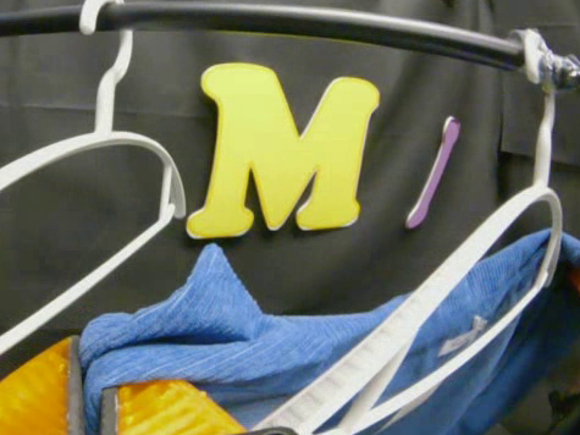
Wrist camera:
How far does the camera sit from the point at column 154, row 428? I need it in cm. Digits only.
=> 8.3
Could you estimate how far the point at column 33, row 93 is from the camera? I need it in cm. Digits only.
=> 36.1
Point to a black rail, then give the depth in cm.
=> column 293, row 22, 16.3 cm
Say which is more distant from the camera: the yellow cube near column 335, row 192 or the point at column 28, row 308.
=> not in this picture
